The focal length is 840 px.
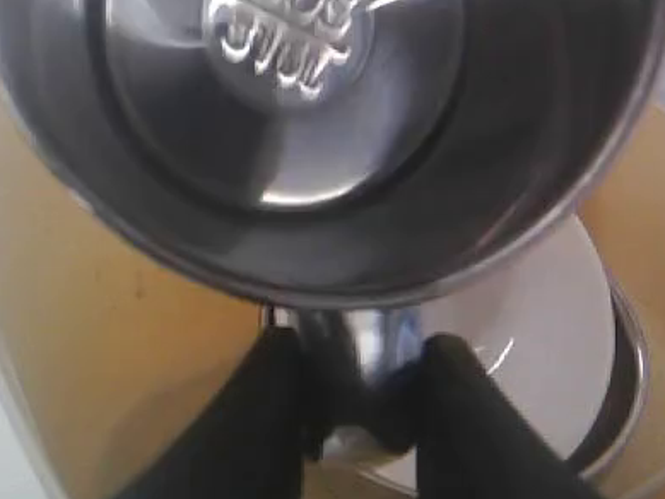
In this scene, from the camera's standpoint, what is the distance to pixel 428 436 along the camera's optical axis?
0.348 feet

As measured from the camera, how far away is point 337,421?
0.366 ft

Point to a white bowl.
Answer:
(546, 337)

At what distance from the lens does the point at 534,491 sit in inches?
3.15

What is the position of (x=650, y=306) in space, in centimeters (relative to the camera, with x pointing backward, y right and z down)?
(-34.8, 13.1, 2.3)

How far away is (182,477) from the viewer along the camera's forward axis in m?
0.081

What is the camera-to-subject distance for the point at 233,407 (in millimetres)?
94

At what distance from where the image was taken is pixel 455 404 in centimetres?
9.7

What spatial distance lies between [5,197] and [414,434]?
0.451 feet

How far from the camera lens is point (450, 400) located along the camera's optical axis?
98 mm

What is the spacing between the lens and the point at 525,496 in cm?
7.9

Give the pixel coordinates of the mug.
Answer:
(317, 29)

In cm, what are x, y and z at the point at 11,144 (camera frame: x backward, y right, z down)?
(-21.7, -8.2, -2.7)

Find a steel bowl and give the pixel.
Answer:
(626, 380)

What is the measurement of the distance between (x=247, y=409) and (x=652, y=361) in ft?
0.885

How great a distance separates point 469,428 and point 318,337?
25 mm
